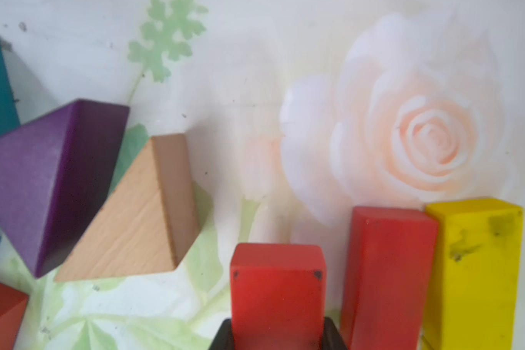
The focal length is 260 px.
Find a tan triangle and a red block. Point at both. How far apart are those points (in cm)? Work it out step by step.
Tan triangle: at (138, 239), depth ≈ 8.3 cm
Red block: at (392, 234), depth ≈ 9.7 cm
Gap across the image ≈ 8.8 cm
Depth gap = 9.7 - 8.3 = 1.4 cm
Total distance = sqrt(gap across the image^2 + depth gap^2) = sqrt(8.8^2 + 1.4^2) = 8.9 cm
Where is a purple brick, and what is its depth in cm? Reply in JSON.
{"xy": [40, 173], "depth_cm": 7.8}
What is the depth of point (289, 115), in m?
0.104
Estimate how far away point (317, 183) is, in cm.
10.9
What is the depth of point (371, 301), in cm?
10.3
